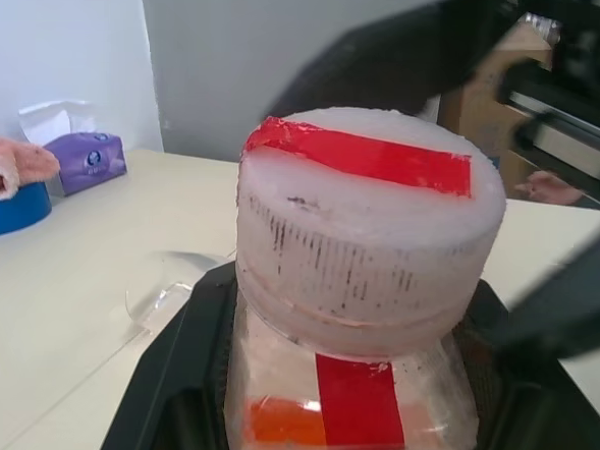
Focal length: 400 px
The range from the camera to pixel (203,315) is 7 cm.
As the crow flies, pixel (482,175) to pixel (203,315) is 5 cm.
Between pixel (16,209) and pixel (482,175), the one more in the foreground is pixel (482,175).
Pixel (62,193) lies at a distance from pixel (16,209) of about 10 cm.
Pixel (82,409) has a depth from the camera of 24 cm.
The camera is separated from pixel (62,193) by 55 cm.
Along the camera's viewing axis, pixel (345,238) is 5 cm out.
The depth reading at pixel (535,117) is 10 cm.
